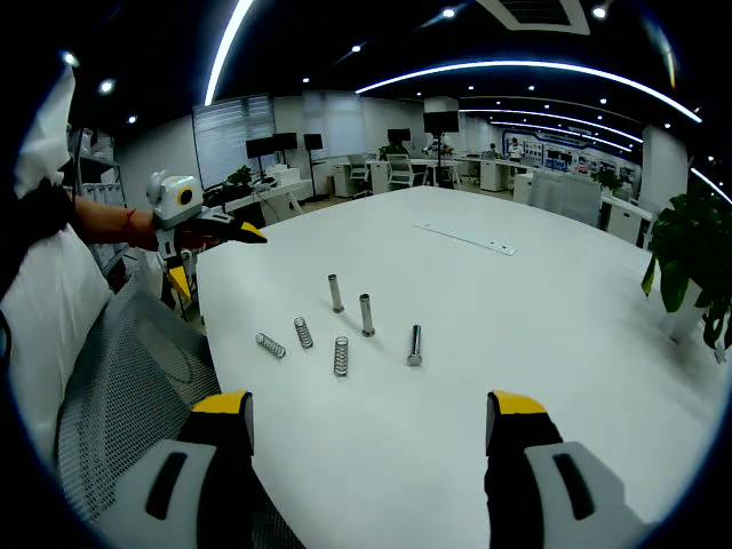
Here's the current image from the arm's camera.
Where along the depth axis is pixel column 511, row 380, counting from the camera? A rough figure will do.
about 22 cm
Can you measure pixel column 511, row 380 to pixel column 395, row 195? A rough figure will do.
about 102 cm
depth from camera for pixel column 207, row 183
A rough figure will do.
about 342 cm
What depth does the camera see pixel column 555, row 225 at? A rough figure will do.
about 65 cm
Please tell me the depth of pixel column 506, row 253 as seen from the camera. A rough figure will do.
about 48 cm
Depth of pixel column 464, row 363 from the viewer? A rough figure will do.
about 25 cm
